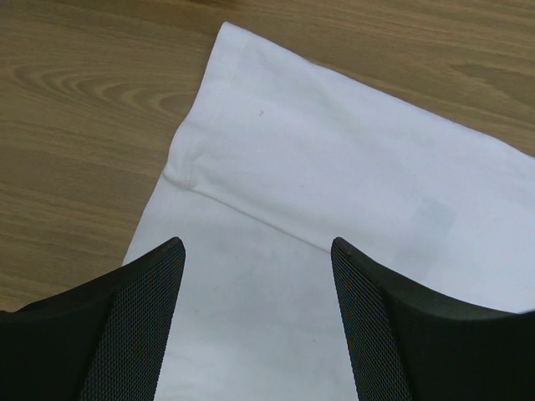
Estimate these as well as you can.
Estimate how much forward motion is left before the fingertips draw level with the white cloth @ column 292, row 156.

10.5 centimetres

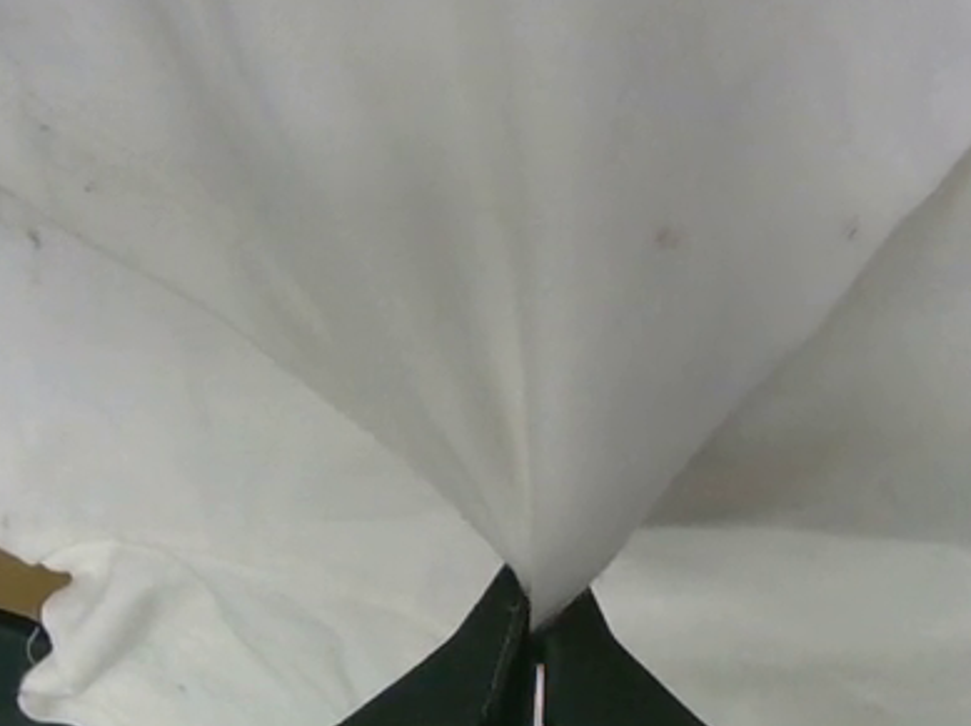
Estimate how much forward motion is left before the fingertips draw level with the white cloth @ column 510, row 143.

4.2 centimetres

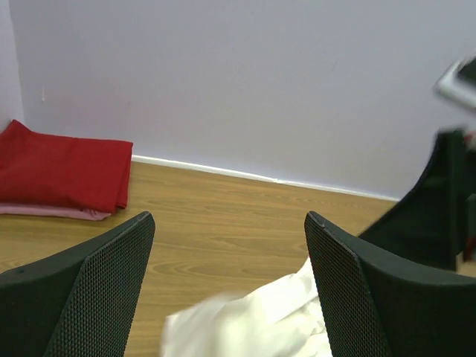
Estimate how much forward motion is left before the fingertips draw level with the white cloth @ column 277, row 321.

3.9 centimetres

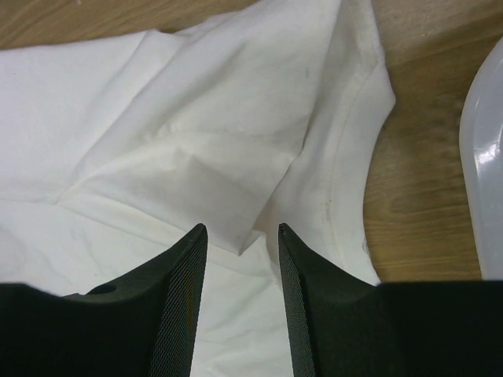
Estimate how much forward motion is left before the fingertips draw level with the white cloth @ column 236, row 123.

8.7 centimetres

